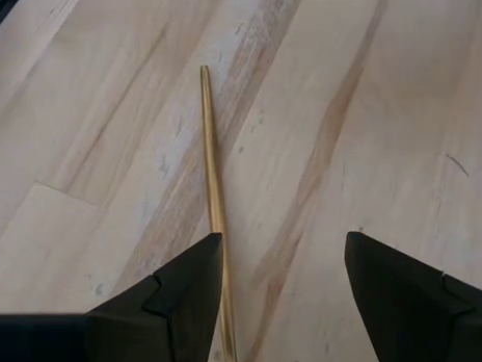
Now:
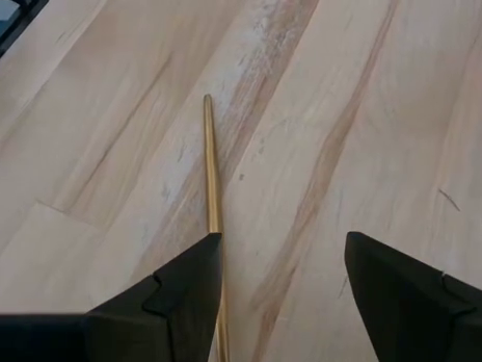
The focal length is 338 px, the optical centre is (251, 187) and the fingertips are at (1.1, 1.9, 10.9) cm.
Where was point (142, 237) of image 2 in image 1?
[143, 214]
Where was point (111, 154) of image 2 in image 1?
[108, 130]
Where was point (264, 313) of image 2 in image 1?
[269, 285]
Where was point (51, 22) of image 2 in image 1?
out of view
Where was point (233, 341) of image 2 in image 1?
[238, 314]
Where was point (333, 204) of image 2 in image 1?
[337, 175]
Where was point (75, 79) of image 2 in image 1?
[67, 56]
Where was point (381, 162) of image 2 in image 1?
[386, 129]
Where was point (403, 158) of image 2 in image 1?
[409, 125]
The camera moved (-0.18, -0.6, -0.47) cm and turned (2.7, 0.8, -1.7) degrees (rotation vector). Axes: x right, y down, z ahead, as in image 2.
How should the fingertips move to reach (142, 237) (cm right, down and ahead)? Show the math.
Same point in image 1: (143, 214)
Lens distortion: small, but the shift is too small to rely on once the turn is undone
Estimated depth ≈ 16.9 cm
Right of the camera = (x - centre x) · depth / focal length = (142 - 251) · 16.9 / 338 = -5.4 cm
Down from the camera = (y - centre y) · depth / focal length = (237 - 187) · 16.9 / 338 = 2.5 cm
Offset = (right, down, depth) - fingertips = (-5.4, 2.5, 16.9) - (1.1, 1.9, 10.9) = (-6.5, 0.6, 6.0) cm
Would the fingertips close on that exact spot? no
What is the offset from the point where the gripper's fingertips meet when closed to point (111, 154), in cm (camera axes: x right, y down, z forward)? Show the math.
Same point in image 1: (108, 130)
Lens distortion: small
Without the rotation = (108, 130) rotated by (-2.7, -0.8, 1.7) degrees = (105, 142)
Disparity in y = 142 - 154 = -12 px
Pixels from centre = 142 - 187 = -45 px
Depth = (focal length · move down - pixels from centre · move ahead) / disparity = (338 · (-0.6) - (-45) · (-0.47)) / (-12) = (-202.8 - 21.15) / (-12) = -223.95 / (-12) = 18.7 cm
Right of the camera = (x - centre x) · depth / focal length = (111 - 251) · 18.7 / 338 = -7.7 cm
Down from the camera = (y - centre y) · depth / focal length = (154 - 187) · 18.7 / 338 = -1.8 cm
Offset = (right, down, depth) - fingertips = (-7.7, -1.8, 18.7) - (1.1, 1.9, 10.9) = (-8.8, -3.7, 7.8) cm
Would the fingertips close on that exact spot? no
